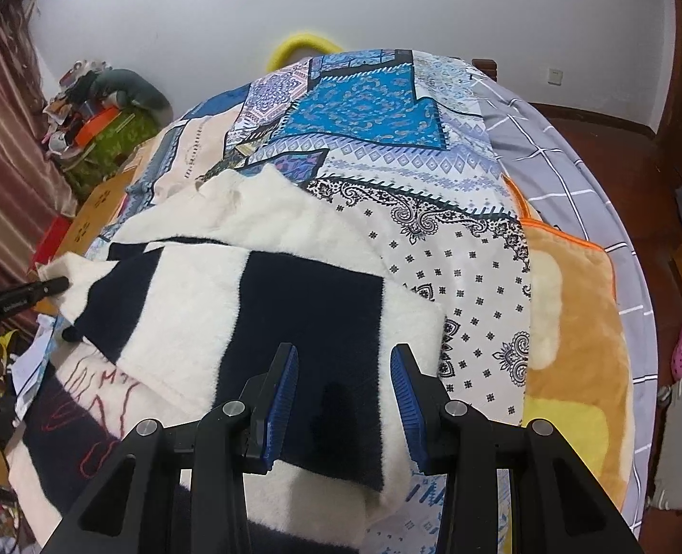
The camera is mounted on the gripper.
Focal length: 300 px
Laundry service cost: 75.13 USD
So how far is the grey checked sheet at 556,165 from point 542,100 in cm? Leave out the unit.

138.2

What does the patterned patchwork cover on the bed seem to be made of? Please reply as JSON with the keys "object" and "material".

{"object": "patchwork cover", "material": "fabric"}

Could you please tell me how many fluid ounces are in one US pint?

One US pint contains 16 US fluid ounces.

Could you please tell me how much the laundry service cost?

75.13 USD

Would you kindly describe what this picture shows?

A black gripper is held above a bed covered with patterned bedding, with clothing laid out on it and a pale wall behind.

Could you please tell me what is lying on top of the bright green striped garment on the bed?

The striped garment on the bed is black and white, not bright green.

